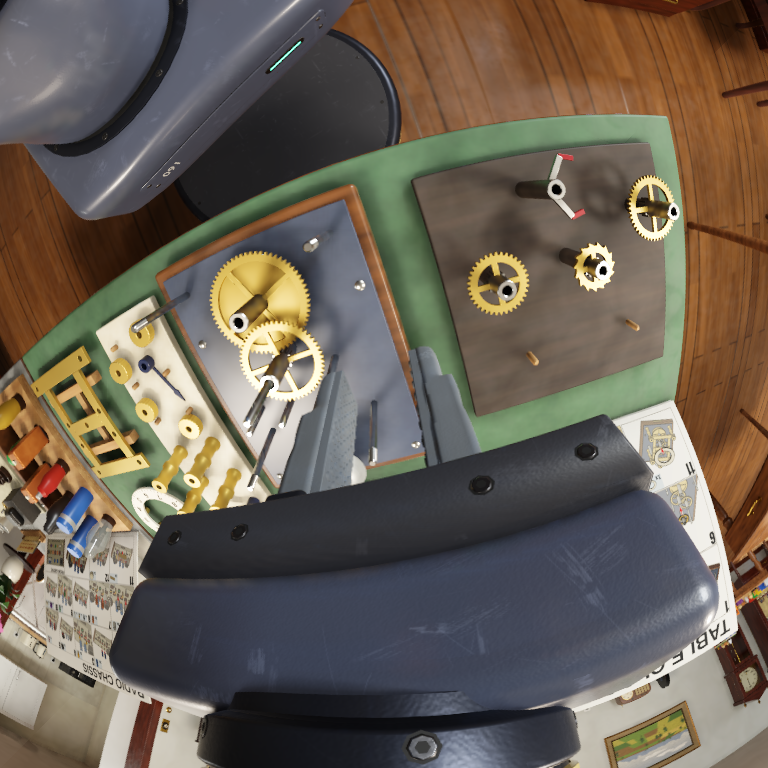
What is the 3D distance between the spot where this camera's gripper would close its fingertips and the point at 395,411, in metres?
0.153

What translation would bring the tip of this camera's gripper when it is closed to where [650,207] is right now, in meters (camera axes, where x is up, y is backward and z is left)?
(0.133, -0.036, -0.206)

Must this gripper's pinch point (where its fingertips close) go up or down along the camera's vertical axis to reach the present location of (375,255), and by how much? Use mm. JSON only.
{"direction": "up", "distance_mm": 92}

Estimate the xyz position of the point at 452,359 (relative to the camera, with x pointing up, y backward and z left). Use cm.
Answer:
(2.2, -30.9, -6.1)

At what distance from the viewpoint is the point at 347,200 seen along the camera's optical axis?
224 millimetres

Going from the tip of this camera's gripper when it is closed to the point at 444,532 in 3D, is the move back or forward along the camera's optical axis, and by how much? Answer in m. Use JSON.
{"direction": "back", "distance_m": 0.103}

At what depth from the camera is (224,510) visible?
0.074m

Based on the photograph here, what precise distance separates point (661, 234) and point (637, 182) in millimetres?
48

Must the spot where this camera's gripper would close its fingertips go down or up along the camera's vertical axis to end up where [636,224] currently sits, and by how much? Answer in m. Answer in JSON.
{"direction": "up", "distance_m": 0.121}

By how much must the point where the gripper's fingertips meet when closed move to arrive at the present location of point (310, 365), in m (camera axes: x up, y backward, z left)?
(0.013, -0.128, 0.059)

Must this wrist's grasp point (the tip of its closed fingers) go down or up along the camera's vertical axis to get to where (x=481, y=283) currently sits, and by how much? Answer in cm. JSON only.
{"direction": "up", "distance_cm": 7.8}

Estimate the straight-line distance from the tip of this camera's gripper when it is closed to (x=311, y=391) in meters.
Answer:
0.124

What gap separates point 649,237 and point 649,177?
0.049m

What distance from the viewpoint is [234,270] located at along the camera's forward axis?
0.748ft

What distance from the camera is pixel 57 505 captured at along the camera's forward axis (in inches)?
14.40

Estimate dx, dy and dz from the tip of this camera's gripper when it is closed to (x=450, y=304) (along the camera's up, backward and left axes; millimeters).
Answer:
(61, -118, -54)

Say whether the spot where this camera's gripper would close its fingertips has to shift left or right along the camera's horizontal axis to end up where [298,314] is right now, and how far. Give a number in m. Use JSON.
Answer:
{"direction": "left", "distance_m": 0.061}

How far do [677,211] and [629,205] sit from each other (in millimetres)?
40

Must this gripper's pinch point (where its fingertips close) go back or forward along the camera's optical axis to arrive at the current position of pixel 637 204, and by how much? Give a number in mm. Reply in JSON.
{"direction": "forward", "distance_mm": 49}

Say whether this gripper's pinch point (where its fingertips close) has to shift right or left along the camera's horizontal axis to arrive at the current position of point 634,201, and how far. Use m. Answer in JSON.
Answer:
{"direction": "right", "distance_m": 0.191}
